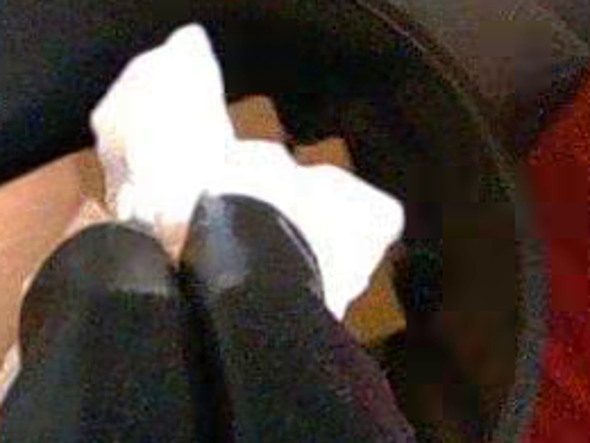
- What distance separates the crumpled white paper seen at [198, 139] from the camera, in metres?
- Along the camera's viewing axis, the crumpled white paper seen at [198, 139] is 0.112 metres out.
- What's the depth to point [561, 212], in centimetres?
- Point [561, 212] sits 40.1 centimetres from the camera.
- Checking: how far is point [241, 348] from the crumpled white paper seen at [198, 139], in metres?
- The actual distance between point [241, 348] and the crumpled white paper seen at [198, 139] is close to 0.046 metres.
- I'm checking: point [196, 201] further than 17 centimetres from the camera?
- no
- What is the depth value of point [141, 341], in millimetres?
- Point [141, 341] is at a depth of 70 millimetres.
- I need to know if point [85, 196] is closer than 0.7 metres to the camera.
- yes
